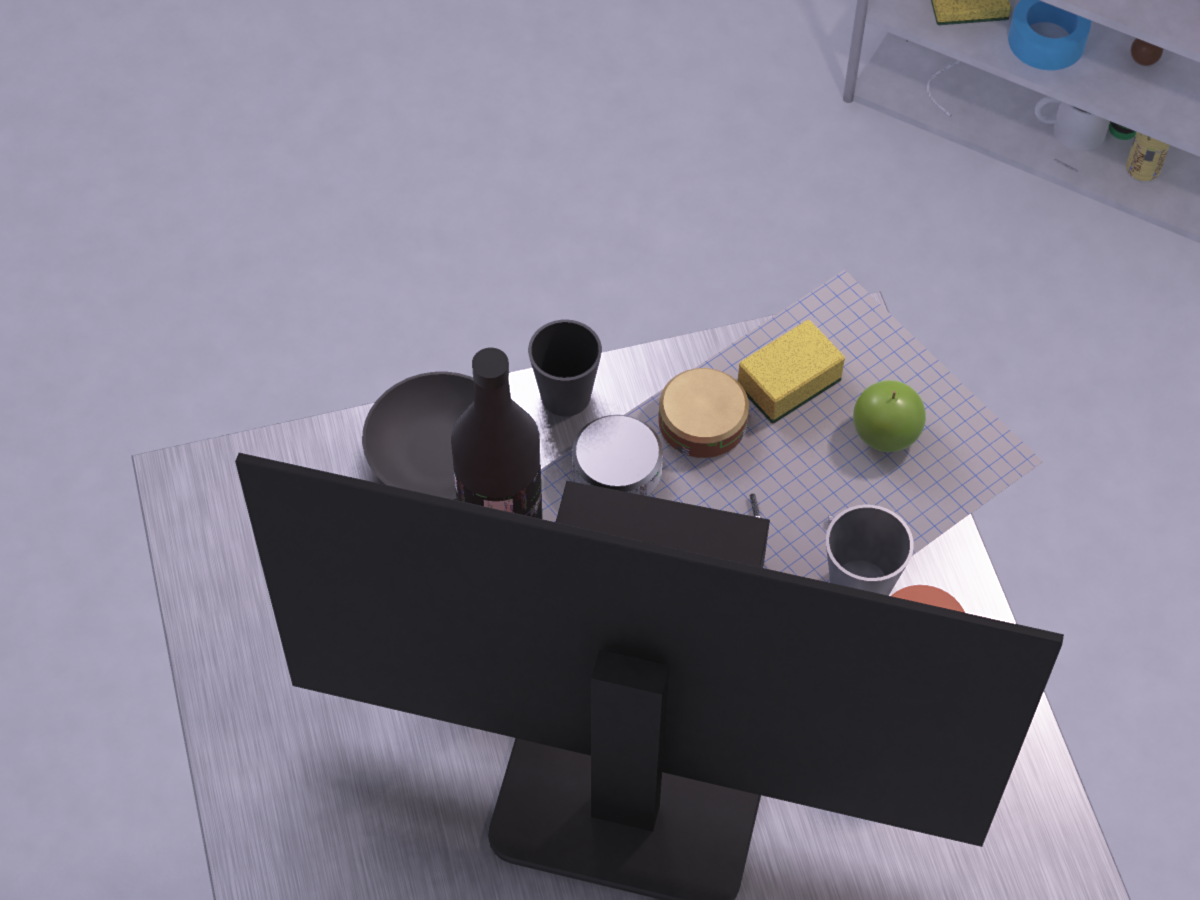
If you measured straight from the can at column 703, row 412 to the monitor at column 642, row 678 with a ruler, what would you get?
about 47 cm
From this vantage point, how far off is the bottle at column 497, row 444?
about 188 cm
Based on this photo, what's the distance between point column 3, row 404 and the bottle at column 497, row 444?
about 156 cm
Estimate depth: the can at column 703, row 412.
about 211 cm
Which is more close to camera, point column 801, row 641 or point column 604, row 335?
point column 801, row 641
